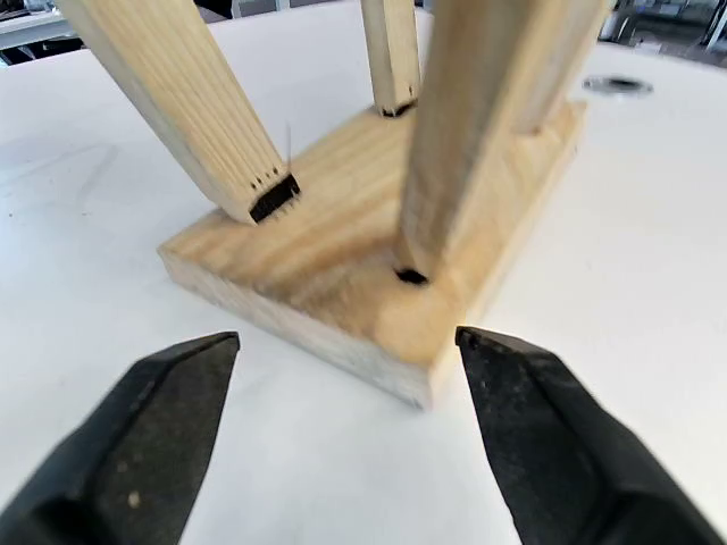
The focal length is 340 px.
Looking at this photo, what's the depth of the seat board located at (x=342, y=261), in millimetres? 151 millimetres
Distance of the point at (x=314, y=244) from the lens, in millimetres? 162 millimetres
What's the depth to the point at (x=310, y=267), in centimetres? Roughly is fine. 15 centimetres
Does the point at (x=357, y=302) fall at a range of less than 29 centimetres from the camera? yes
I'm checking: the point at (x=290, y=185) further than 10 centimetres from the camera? yes
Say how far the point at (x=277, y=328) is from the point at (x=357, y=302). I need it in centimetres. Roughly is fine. 4 centimetres
